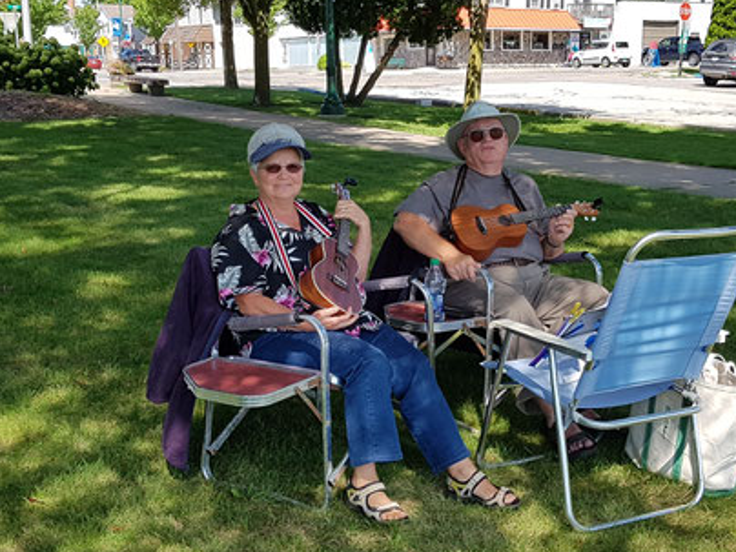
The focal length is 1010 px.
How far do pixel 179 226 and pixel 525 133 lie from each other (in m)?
9.17

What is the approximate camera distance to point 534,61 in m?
67.9

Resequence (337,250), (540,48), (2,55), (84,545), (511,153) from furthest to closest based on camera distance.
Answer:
(540,48), (2,55), (511,153), (337,250), (84,545)

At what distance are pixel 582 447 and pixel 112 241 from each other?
476 cm

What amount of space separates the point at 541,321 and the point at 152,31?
71.4 meters

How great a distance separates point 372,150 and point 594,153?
2.97 m

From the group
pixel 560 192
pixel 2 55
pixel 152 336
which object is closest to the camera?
pixel 152 336

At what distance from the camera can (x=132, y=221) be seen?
851cm

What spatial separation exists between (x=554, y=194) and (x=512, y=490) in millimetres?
6326

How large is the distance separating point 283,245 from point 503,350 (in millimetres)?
958

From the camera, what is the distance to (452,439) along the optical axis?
3.78 meters

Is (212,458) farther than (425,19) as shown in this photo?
No

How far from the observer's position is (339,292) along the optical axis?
4.01 meters

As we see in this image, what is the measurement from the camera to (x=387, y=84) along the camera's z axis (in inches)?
1500

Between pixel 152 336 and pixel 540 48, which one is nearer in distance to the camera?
pixel 152 336

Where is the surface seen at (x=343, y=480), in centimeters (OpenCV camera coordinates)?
(-10, 80, 397)

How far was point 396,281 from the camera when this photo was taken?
438 centimetres

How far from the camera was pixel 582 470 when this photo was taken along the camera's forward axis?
4014mm

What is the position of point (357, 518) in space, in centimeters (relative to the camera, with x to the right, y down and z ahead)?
(-4, 87, 363)

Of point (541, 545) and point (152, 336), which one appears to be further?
point (152, 336)

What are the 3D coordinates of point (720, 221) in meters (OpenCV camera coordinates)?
(2.97, -0.46, 8.48)

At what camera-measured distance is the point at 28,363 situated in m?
5.15

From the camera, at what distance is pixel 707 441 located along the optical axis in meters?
3.80
